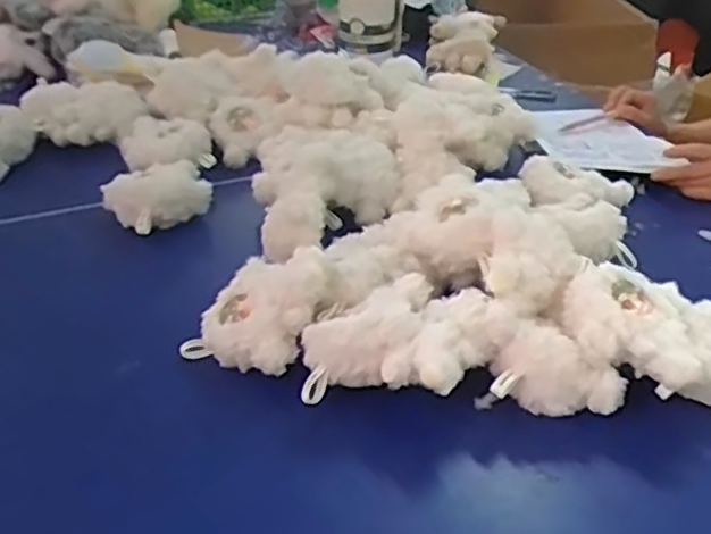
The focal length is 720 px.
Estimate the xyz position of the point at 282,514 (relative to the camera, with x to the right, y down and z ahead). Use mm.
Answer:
(-60, 202, 585)

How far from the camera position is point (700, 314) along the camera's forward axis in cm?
63.2

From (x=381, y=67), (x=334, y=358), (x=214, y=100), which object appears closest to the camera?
(x=334, y=358)

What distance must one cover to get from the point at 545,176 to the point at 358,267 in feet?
1.000

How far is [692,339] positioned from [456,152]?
1.372 feet

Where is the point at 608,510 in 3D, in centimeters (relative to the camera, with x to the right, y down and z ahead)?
(19.9, 19.2, 56.5)

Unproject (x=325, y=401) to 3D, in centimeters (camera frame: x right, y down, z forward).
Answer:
(-2.6, 11.5, 61.5)

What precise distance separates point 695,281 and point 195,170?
1.965 ft

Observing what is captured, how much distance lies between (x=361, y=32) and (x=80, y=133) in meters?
0.505

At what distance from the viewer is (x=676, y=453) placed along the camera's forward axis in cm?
58.9

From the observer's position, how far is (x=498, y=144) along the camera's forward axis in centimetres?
97.5

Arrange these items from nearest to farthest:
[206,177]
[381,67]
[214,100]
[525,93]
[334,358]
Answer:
[334,358]
[206,177]
[214,100]
[381,67]
[525,93]

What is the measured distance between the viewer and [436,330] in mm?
600

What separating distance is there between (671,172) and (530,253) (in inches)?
15.44

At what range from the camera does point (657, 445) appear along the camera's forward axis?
0.594 metres

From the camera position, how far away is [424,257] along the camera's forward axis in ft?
2.357

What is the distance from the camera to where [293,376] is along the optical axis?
63.3cm

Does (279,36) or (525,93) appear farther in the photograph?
(279,36)

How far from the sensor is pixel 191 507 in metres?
0.599

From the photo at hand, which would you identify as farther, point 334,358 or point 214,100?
point 214,100

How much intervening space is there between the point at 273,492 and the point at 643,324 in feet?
1.109

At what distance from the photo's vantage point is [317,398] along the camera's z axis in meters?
0.615

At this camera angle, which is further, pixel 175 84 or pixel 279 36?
pixel 279 36
